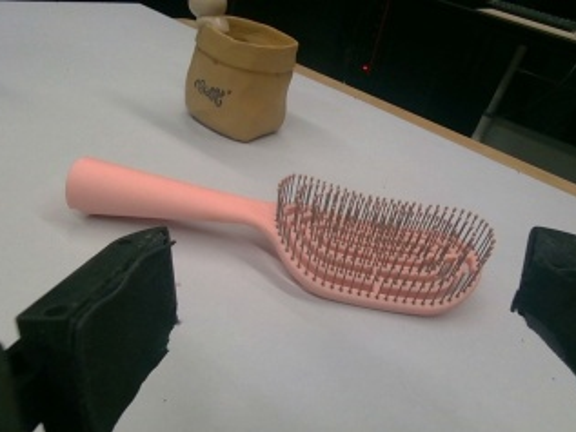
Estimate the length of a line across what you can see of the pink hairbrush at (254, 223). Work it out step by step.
Real size ≈ 21.7 cm
Edge pixels: (66, 183), (478, 272)
Size in the image = √((478 − 66)² + (272 − 183)²) = 422 px
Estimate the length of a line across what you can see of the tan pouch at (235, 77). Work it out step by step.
Real size ≈ 7.8 cm
Edge pixels: (189, 66), (286, 91)
Size in the image = √((286 − 189)² + (91 − 66)²) = 100 px
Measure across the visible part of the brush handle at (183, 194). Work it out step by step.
Real size ≈ 10.4 cm
Edge pixels: (66, 183), (274, 204)
Size in the image = √((274 − 66)² + (204 − 183)²) = 209 px
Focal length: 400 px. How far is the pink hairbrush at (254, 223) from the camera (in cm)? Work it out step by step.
Depth = focal length × real size / size in the image = 400 × 21.7 / 422 = 20.6 cm
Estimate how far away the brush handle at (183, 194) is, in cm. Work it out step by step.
Depth = focal length × real size / size in the image = 400 × 10.4 / 209 = 19.9 cm
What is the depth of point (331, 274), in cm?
20.0
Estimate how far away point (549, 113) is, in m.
1.53
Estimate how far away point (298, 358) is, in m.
0.17
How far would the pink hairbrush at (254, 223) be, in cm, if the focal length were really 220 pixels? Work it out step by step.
Depth = focal length × real size / size in the image = 220 × 21.7 / 422 = 11.3 cm
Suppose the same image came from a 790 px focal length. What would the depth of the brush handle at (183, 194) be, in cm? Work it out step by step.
Depth = focal length × real size / size in the image = 790 × 10.4 / 209 = 39.3 cm
